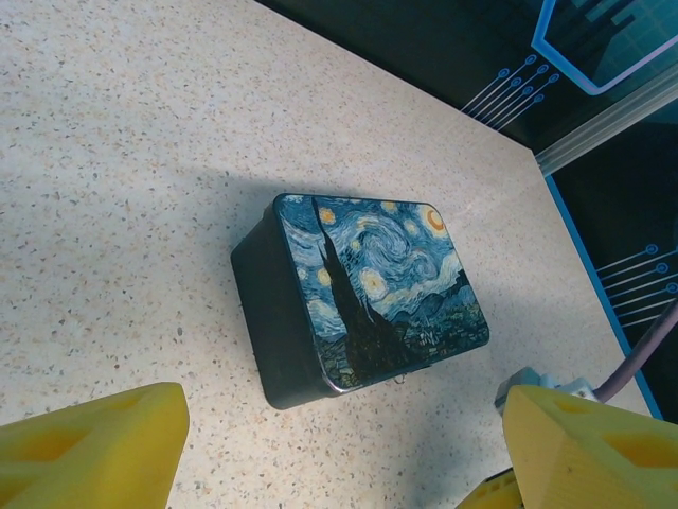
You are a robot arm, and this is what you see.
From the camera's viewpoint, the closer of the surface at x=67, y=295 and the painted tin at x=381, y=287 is the surface at x=67, y=295.
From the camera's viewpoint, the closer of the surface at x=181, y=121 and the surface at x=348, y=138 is the surface at x=181, y=121.
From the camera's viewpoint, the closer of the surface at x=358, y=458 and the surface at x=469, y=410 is the surface at x=358, y=458.
